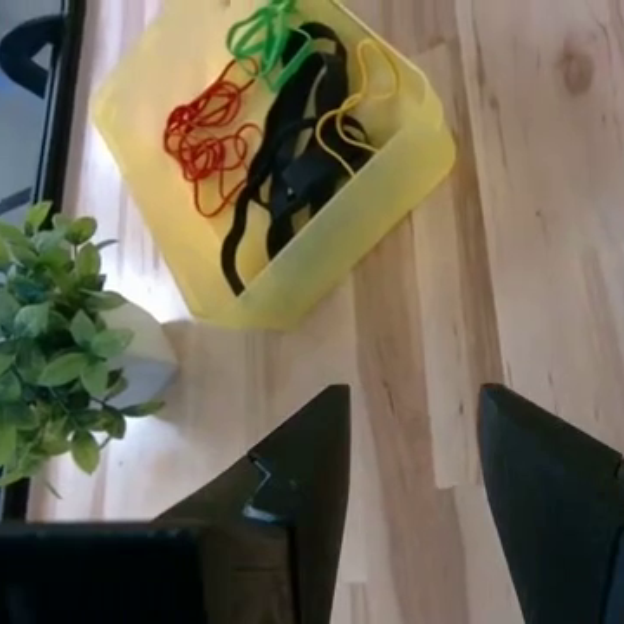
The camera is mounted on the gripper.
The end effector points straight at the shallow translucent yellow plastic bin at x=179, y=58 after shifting 167 millimeters to the left and 98 millimeters up.
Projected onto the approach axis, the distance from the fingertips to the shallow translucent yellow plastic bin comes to 394 millimeters.
